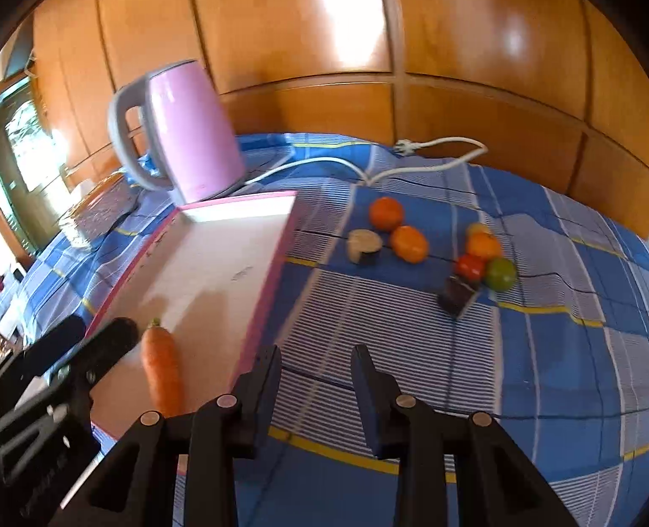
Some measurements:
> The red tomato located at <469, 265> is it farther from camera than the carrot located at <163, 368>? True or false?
True.
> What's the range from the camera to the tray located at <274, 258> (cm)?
22.4
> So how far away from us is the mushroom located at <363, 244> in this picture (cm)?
24.2
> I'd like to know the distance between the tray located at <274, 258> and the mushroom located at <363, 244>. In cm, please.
8.3
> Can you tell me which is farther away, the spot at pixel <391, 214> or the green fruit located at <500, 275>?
spot at pixel <391, 214>
